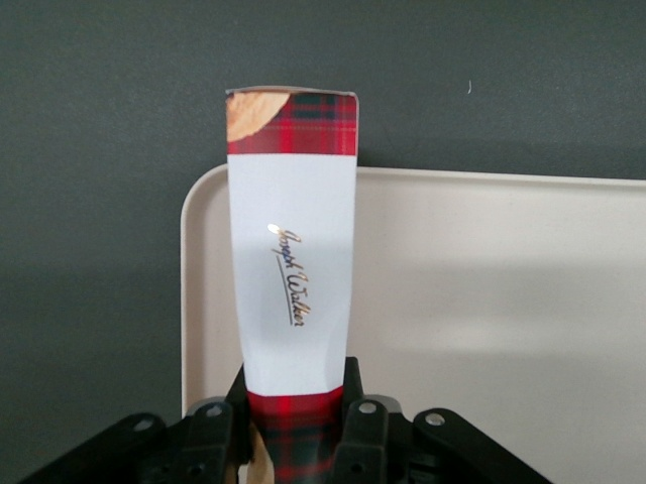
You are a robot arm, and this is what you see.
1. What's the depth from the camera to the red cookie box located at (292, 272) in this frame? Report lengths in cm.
Approx. 11.1 centimeters
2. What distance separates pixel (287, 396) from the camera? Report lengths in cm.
Approx. 11.9 centimeters
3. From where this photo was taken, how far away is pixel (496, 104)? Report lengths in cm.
Approx. 21.5 centimeters
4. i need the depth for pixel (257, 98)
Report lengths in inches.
Approx. 3.9 inches
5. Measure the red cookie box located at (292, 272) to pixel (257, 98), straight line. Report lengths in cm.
Approx. 4.7 centimeters
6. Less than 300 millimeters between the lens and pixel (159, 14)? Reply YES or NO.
YES
